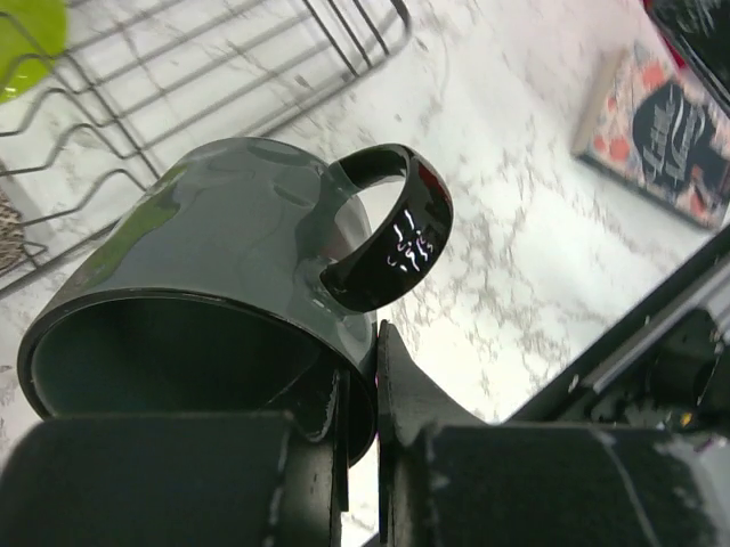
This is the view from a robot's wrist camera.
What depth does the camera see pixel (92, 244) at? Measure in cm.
36.0 cm.
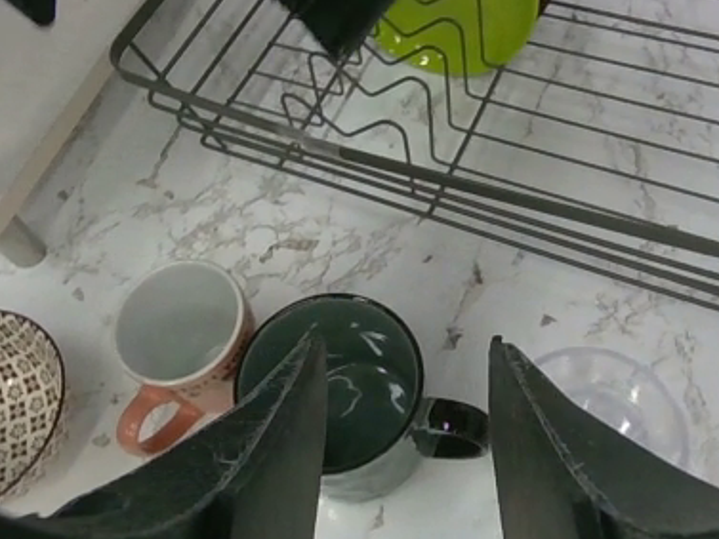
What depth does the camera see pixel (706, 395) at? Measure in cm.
40.4 cm.
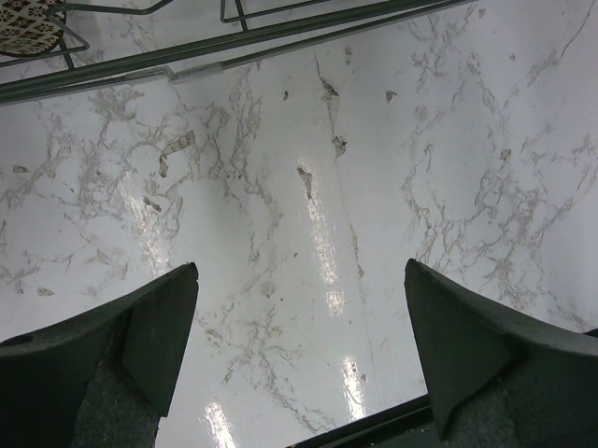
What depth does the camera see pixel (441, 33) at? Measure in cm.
29.2 cm.
